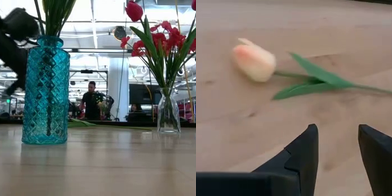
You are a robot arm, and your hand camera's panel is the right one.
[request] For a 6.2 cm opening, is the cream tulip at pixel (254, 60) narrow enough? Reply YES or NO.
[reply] YES
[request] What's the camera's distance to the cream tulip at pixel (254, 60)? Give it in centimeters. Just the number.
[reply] 19
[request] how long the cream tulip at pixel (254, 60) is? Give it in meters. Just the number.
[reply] 0.05
